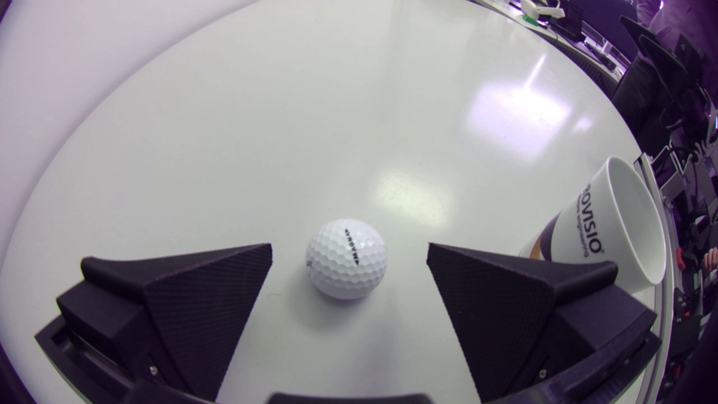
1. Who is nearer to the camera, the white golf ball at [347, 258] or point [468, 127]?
the white golf ball at [347, 258]
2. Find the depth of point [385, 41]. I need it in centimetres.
roughly 32.2 cm
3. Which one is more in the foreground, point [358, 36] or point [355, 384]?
point [355, 384]
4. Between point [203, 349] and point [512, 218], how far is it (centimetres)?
roughly 21.5 cm
